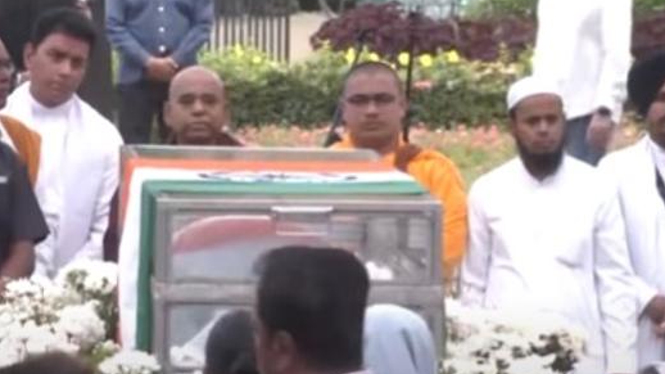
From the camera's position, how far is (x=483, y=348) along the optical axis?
7.98 m

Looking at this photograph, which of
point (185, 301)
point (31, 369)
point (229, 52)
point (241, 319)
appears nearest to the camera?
point (31, 369)

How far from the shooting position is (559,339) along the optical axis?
27.2ft

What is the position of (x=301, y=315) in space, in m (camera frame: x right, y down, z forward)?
(-0.06, 0.25, 5.29)

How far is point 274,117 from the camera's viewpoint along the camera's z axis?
1956 centimetres

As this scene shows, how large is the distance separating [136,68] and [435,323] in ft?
22.2

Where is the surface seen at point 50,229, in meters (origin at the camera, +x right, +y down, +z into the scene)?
(-1.02, 0.15, 9.68)

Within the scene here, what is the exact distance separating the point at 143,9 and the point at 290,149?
5795 mm

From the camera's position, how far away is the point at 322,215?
7370mm

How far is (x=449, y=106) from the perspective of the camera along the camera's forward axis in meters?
19.6

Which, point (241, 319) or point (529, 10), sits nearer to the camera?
point (241, 319)

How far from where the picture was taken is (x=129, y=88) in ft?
46.0

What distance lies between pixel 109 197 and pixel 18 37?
296 centimetres

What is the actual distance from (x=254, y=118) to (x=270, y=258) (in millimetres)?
14078

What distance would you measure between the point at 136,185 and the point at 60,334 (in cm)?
54

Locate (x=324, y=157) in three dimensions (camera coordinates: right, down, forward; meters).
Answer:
(-0.03, -0.09, 8.24)

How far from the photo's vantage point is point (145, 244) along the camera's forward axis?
7.44 meters

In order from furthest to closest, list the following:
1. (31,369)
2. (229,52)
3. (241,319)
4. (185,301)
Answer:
1. (229,52)
2. (185,301)
3. (241,319)
4. (31,369)

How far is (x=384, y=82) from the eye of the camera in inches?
357

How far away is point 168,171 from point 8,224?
1.25m

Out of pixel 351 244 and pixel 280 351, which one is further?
pixel 351 244

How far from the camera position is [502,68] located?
66.0ft
